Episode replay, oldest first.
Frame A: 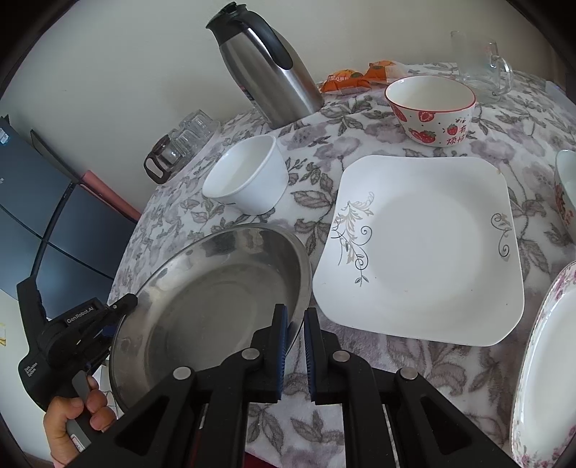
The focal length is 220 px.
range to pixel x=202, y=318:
20.2 cm.
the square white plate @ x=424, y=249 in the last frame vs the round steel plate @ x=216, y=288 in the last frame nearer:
The square white plate.
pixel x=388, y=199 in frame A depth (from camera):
19.8 cm.
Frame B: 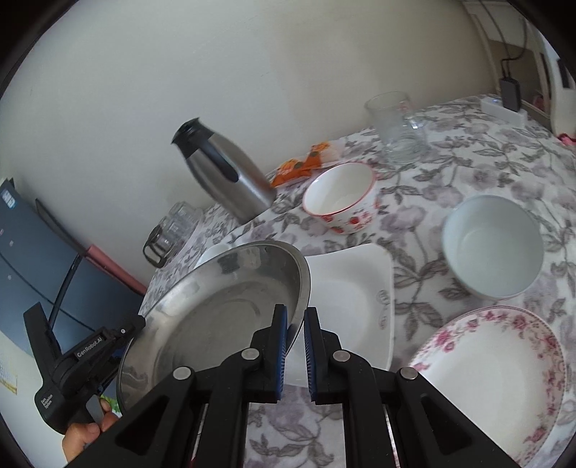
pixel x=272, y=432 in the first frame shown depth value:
15.1 cm.
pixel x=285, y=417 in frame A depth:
15.5 cm.
